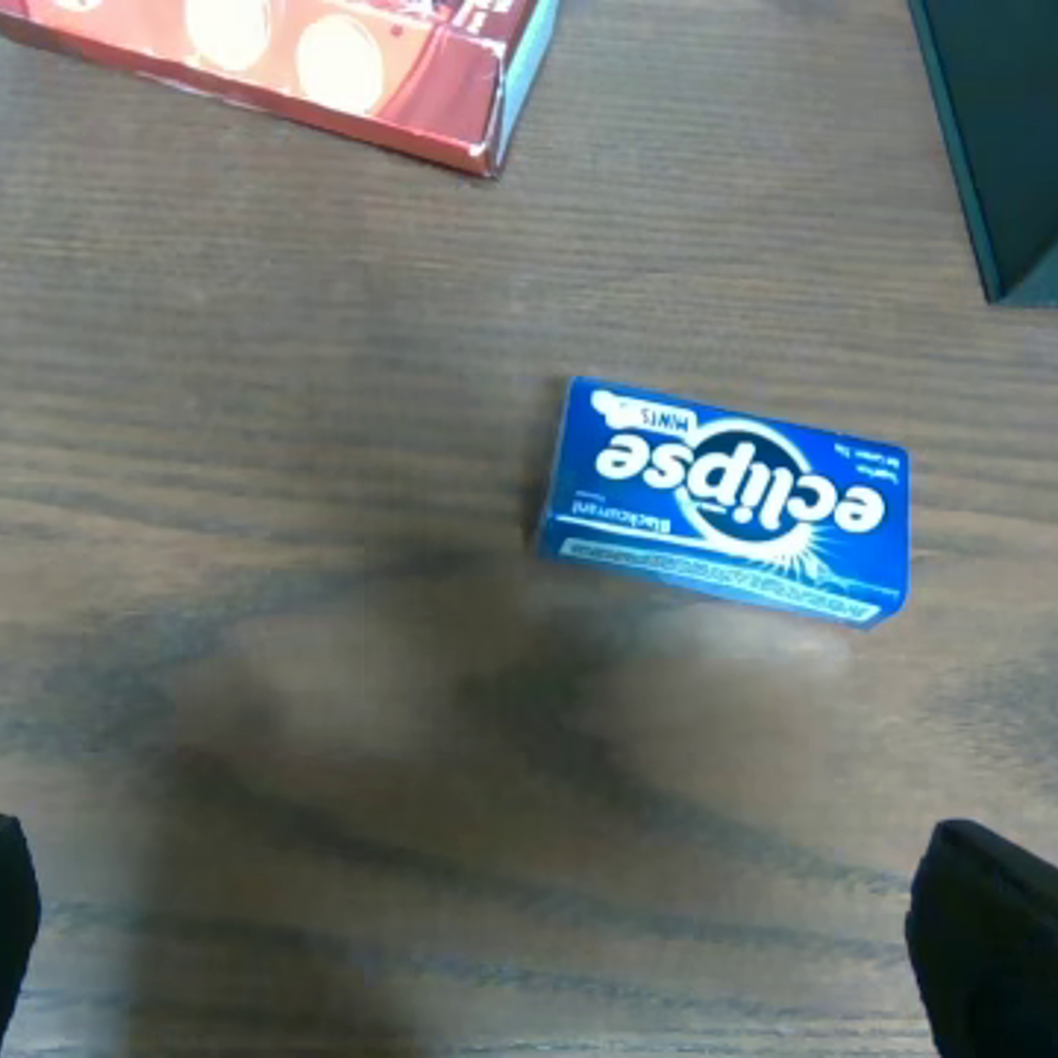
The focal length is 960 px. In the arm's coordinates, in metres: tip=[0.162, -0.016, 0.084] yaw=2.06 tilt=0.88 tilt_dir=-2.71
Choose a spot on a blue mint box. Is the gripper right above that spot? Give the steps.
Blue mint box: at (715, 501)
Where the gripper would land: (419, 910)
Gap right in the image ≈ 0.058 m
Gap up in the image ≈ 0.079 m
Image right, in the arm's axes = (cos(yaw), sin(yaw)) = (cos(2.06), sin(2.06)) = (-0.470, 0.883)
Image up, in the arm's axes = (-sin(yaw), cos(yaw)) = (-0.883, -0.470)
Move = gap right × image right + gap up × image up = 0.058 × (-0.470, 0.883) + 0.079 × (-0.883, -0.470) = (-0.097, 0.014) m
Goal = tip + move = (0.162, -0.016) + (-0.097, 0.014) = (0.065, -0.002) m
Length of the move = √((-0.097)² + 0.014²) = 0.098 m
Lined up (within 0.02 m)? 0.098 ≥ 0.02, so no
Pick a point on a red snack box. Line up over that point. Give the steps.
Red snack box: at (395, 72)
Where the gripper would land: (419, 910)
Gap right in the image ≈ -0.013 m
Gap up in the image ≈ 0.184 m
Image right, in the arm's axes = (cos(yaw), sin(yaw)) = (cos(2.06), sin(2.06)) = (-0.470, 0.883)
Image up, in the arm's axes = (-sin(yaw), cos(yaw)) = (-0.883, -0.470)
Move = gap right × image right + gap up × image up = -0.013 × (-0.470, 0.883) + 0.184 × (-0.883, -0.470) = (-0.156, -0.098) m
Goal = tip + move = (0.162, -0.016) + (-0.156, -0.098) = (0.006, -0.114) m
Length of the move = √((-0.156)² + (-0.098)²) = 0.184 m
Lined up before moving (within 0.02 m)? 0.184 ≥ 0.02, so no
